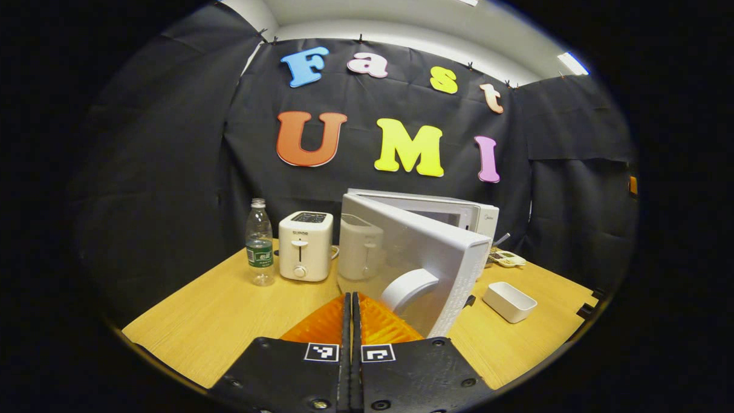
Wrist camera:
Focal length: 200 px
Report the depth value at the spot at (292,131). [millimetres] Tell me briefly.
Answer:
742 mm or so.
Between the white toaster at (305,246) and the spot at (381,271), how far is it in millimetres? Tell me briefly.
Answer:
I'd say 243 mm.
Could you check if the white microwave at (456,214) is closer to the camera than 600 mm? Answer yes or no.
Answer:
yes
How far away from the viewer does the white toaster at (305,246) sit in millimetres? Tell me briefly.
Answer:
396 mm.
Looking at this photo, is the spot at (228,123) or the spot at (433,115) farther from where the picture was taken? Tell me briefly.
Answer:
I'd go with the spot at (433,115).
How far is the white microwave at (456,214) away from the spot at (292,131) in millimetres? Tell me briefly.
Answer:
737 mm
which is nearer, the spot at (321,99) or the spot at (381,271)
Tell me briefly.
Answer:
I'd say the spot at (381,271).
